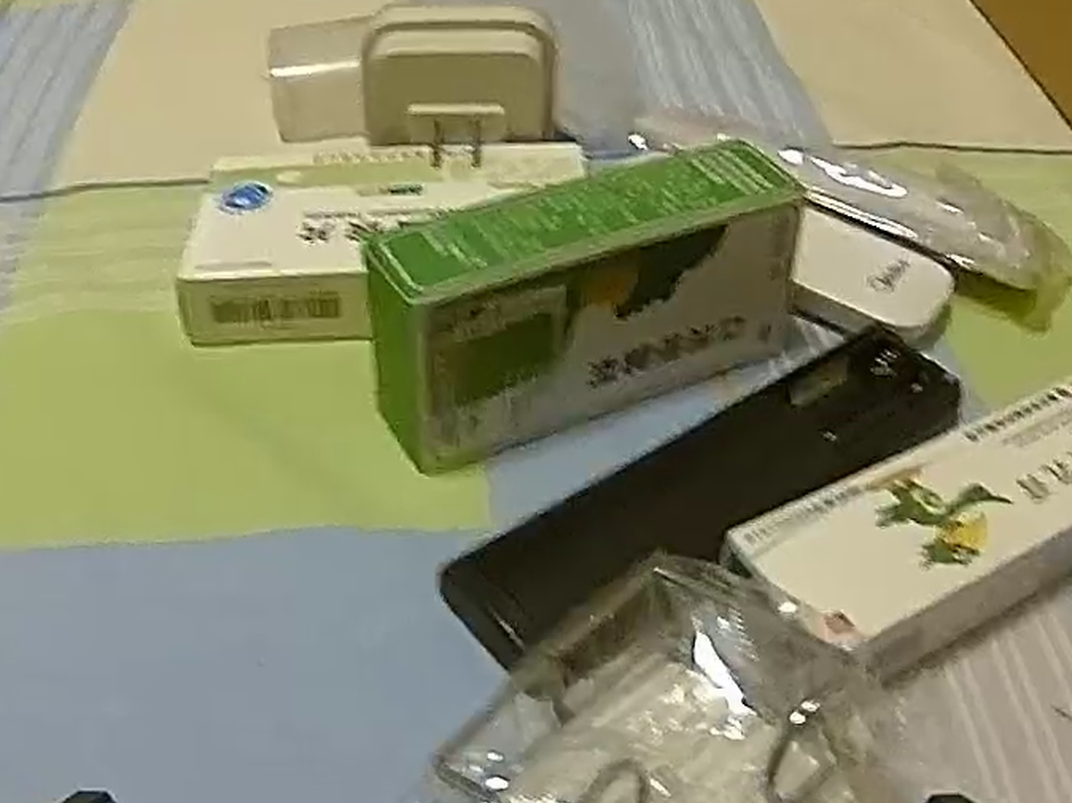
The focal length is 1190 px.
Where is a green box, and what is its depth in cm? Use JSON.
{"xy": [576, 304], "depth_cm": 28.3}
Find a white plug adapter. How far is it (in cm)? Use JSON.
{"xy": [455, 75], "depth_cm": 35.3}
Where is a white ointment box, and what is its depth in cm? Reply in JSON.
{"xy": [963, 519], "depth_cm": 25.6}
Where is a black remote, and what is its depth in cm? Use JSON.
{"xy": [710, 481], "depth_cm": 28.4}
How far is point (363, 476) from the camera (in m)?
0.298
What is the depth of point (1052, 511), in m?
0.258
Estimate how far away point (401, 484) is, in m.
0.297
